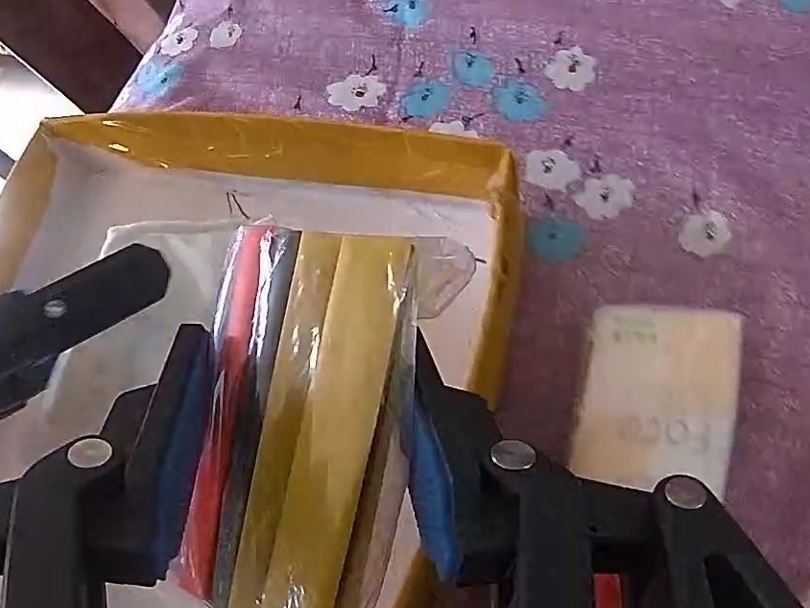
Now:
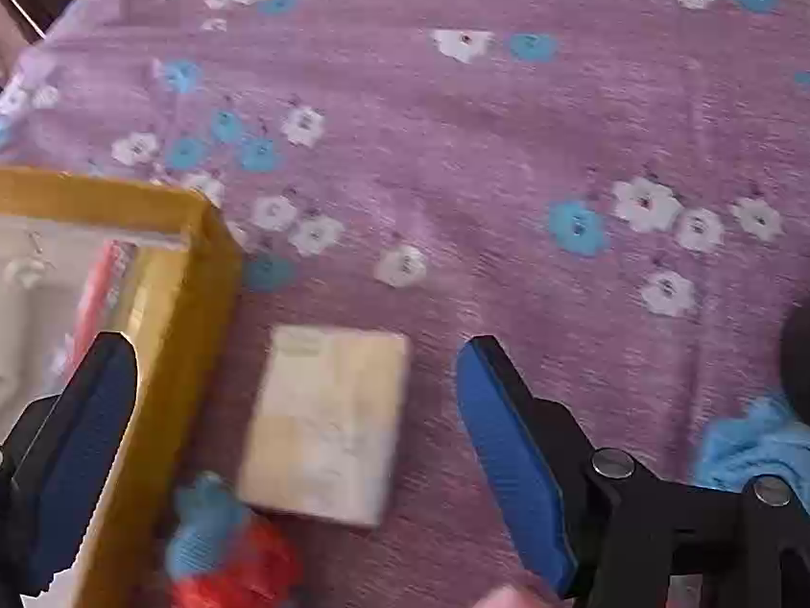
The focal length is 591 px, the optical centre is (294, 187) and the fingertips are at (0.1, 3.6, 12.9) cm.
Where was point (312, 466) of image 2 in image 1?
[657, 468]
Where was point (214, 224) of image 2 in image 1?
[516, 180]
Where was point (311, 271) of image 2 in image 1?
[605, 237]
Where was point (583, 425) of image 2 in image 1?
out of view
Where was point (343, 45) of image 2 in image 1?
out of view
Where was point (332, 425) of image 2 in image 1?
[676, 421]
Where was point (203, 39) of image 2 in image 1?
out of view
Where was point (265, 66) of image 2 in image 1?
[510, 0]
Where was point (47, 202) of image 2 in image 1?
[266, 153]
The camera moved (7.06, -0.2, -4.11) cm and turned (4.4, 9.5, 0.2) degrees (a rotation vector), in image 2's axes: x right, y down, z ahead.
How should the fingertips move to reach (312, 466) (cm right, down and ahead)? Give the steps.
Match in image 1: (657, 468)
Lens distortion: too large to triangulate
Estimated depth ≈ 17.3 cm
Right of the camera ≈ 0.6 cm
Down from the camera ≈ 8.9 cm
Offset = (right, down, depth) − fingertips = (0.6, 8.9, 17.3) − (0.1, 3.6, 12.9) = (0.5, 5.3, 4.4) cm
If I closed now, would that point be between the fingertips? no
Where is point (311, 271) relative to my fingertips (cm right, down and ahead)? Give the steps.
Match in image 1: (605, 237)
Lens distortion: too large to triangulate
Estimated depth ≈ 23.8 cm
Right of the camera = (x − centre x) × depth ÷ focal length = (311 − 294) × 23.8 ÷ 591 = 0.7 cm
Down from the camera = (y − centre y) × depth ÷ focal length = (271 − 187) × 23.8 ÷ 591 = 3.4 cm
Offset = (right, down, depth) − fingertips = (0.7, 3.4, 23.8) − (0.1, 3.6, 12.9) = (0.6, -0.2, 10.9) cm
If I closed now, would that point be between the fingertips? no
